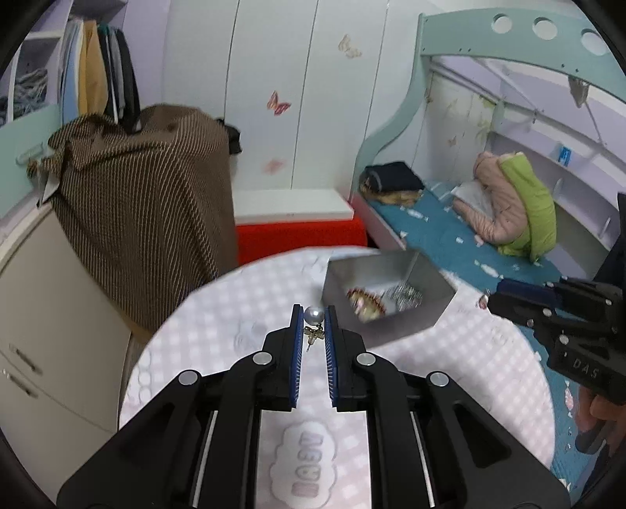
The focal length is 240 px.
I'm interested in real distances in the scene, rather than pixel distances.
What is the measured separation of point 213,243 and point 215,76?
899mm

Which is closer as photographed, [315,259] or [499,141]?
[315,259]

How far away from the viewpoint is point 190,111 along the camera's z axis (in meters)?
0.72

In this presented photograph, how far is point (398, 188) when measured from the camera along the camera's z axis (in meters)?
1.23

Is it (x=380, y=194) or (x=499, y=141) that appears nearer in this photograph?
(x=380, y=194)

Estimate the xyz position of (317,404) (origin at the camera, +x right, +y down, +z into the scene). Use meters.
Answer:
(0.004, 0.151, 0.205)

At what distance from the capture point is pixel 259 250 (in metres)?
1.17

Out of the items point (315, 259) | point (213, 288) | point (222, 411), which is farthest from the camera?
point (315, 259)

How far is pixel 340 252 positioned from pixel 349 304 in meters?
0.18

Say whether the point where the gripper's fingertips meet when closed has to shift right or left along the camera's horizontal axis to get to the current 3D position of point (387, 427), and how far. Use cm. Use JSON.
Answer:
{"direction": "right", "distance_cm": 1.8}

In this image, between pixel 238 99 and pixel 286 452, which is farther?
pixel 238 99

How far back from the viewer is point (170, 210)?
50.3cm

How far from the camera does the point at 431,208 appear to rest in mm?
1310

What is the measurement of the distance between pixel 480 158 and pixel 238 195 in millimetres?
1465

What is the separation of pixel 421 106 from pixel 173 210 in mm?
1481

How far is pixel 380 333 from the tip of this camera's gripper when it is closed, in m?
0.14

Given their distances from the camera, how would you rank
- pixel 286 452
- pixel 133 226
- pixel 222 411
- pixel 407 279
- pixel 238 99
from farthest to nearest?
pixel 238 99 > pixel 133 226 > pixel 407 279 > pixel 286 452 > pixel 222 411

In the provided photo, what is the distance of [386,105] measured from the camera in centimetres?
118.1

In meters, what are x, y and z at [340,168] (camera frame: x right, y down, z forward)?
(0.160, -0.504, 1.380)

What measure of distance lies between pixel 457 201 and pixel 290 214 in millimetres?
1011

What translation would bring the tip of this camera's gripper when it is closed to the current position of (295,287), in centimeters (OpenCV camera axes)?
(-2.5, 1.4, 20.2)

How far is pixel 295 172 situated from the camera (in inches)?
52.62

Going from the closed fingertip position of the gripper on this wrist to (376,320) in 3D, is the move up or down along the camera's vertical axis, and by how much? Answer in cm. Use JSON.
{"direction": "down", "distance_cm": 3.1}

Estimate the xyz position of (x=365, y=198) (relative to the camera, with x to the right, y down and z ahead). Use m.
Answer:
(0.296, -0.305, 1.324)

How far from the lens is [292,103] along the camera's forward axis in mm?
1083

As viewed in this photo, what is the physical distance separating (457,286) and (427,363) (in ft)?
0.59

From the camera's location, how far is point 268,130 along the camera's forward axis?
1.15 m
